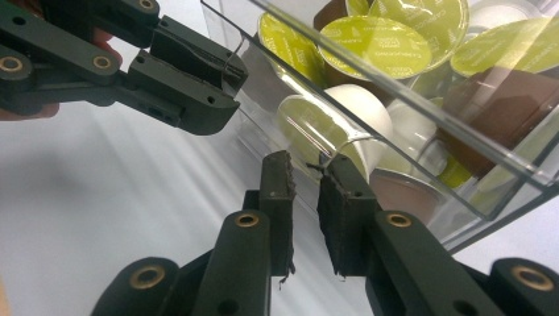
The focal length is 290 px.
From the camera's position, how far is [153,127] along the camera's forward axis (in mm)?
229

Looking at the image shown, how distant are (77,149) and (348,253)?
228mm

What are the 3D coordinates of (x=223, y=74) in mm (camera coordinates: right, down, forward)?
(-23, -35, 121)

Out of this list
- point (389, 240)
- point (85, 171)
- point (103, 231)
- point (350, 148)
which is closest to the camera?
point (389, 240)

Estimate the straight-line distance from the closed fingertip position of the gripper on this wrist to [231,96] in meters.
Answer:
0.04

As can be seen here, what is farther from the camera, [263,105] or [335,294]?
[335,294]

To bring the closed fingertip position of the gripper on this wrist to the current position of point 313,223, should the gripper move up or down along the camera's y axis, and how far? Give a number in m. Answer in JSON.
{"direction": "down", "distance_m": 0.035}

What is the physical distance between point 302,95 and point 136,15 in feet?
0.25

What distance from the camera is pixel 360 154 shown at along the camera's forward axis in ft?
0.30

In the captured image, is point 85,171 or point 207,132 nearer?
point 207,132

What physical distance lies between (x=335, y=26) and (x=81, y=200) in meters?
0.20

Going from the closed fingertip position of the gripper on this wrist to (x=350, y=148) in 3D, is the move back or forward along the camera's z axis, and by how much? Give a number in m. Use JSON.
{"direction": "back", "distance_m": 0.019}

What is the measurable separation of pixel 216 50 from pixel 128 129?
0.14 meters

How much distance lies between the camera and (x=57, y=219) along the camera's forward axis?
18.7 centimetres

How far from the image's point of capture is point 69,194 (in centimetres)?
19.8

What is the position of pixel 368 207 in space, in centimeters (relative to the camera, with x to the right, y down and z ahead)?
(2.2, 1.2, 7.1)

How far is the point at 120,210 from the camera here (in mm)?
190

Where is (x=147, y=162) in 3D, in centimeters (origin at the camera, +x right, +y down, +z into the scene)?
(-9.7, 0.4, 21.1)

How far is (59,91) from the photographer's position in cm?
8.9

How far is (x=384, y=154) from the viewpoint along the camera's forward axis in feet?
0.30

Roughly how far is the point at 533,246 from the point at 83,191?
291 mm

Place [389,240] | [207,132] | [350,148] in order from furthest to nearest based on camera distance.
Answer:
[207,132] → [350,148] → [389,240]

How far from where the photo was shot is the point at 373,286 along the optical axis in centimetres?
7.0

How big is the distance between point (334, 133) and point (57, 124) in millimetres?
245

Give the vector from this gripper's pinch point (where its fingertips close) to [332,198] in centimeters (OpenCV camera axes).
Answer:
(0.6, 0.5, -3.1)

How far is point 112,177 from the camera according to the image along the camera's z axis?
204 mm

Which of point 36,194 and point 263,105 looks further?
point 36,194
